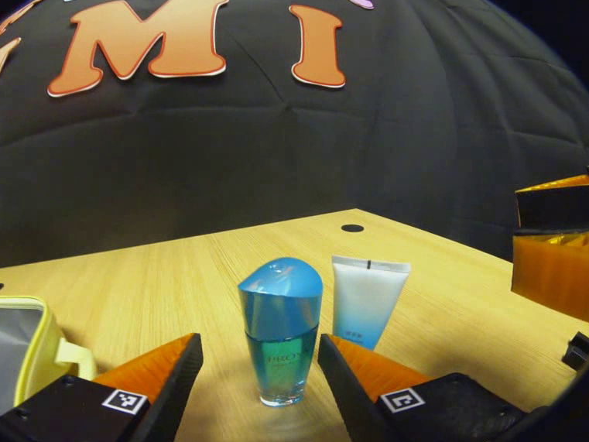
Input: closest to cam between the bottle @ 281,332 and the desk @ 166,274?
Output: bottle
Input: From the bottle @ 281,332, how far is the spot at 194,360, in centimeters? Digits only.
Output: 6.1
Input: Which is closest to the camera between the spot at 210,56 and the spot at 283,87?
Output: spot at 210,56
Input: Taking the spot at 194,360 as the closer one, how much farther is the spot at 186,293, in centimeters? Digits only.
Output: 18.1
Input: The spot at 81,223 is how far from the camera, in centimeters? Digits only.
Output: 37.9
